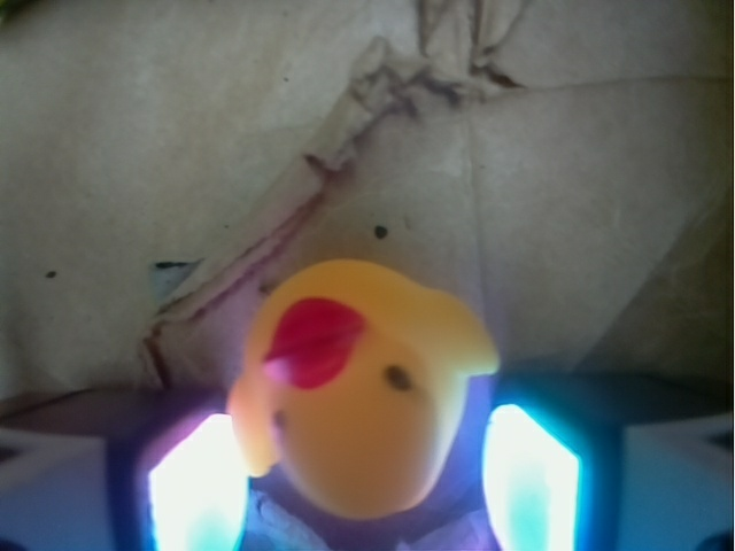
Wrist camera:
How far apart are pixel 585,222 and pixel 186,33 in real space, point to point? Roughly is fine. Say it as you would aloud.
Seven centimetres
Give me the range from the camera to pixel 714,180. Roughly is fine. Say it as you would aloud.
Six centimetres
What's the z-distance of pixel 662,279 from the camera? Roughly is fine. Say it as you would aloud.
Seven centimetres
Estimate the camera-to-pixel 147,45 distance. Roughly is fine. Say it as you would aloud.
Six centimetres
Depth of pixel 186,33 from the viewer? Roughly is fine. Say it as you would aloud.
Six centimetres
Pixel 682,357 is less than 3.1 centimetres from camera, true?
No
